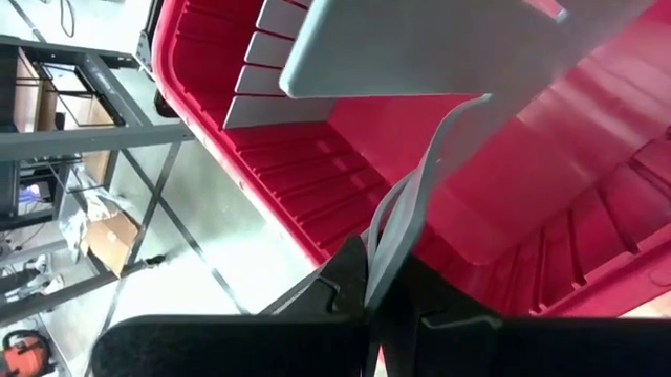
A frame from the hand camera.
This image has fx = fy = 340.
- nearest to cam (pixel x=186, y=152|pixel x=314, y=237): pixel x=314, y=237
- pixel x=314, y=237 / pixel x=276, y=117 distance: 5.5 in
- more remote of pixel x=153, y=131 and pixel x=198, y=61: pixel x=153, y=131
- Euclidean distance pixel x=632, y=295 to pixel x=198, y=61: 13.9 in
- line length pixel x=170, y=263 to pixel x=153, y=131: 49.1 in
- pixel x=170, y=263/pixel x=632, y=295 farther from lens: pixel x=170, y=263
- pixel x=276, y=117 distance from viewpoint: 13.6 in
